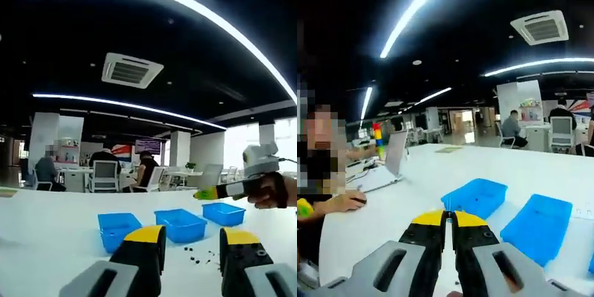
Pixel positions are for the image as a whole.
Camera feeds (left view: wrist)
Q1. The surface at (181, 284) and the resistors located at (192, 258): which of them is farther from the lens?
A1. Farther: the resistors located at (192, 258)

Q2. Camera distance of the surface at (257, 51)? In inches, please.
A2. Roughly 54.6 inches from the viewpoint.

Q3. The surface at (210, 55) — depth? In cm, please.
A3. Around 200.4 centimeters.

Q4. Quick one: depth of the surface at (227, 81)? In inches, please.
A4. Close to 103.6 inches.

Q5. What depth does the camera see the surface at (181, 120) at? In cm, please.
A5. That's 495.5 centimeters.

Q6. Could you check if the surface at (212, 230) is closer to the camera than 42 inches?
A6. yes

